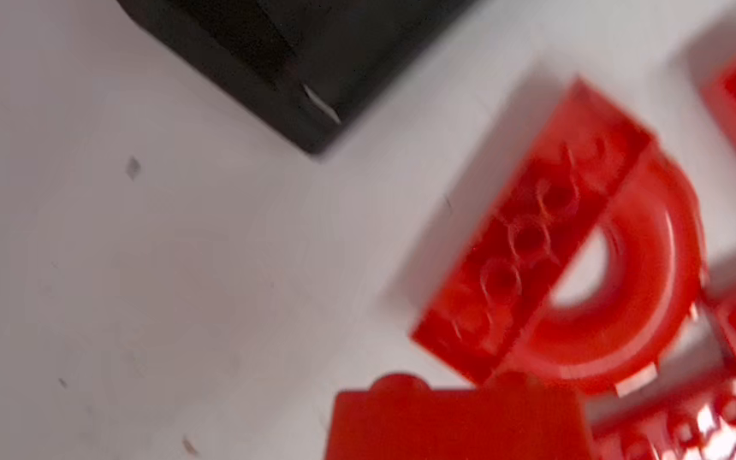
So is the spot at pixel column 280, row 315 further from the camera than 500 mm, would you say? No
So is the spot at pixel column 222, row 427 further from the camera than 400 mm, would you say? No
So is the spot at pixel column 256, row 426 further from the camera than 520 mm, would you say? No
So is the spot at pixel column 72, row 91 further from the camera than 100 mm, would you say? Yes
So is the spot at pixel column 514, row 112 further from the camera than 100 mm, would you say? Yes
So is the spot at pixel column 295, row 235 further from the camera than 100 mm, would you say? Yes
